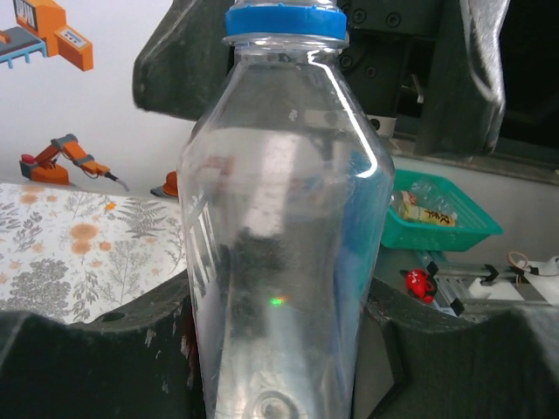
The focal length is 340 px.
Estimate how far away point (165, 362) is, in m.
0.068
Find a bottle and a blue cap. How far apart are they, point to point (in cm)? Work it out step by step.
Bottle: at (286, 176), depth ≈ 7.5 cm
Blue cap: at (278, 17), depth ≈ 7.5 cm
Offset in the image plane ≈ 3.5 cm
Depth offset = 7.5 - 7.5 = 0.0 cm
Total distance = √(offset in the image plane² + depth offset²) = √(3.5² + 0.0²) = 3.5 cm
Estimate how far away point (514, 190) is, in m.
1.093
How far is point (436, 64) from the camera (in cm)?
13.0
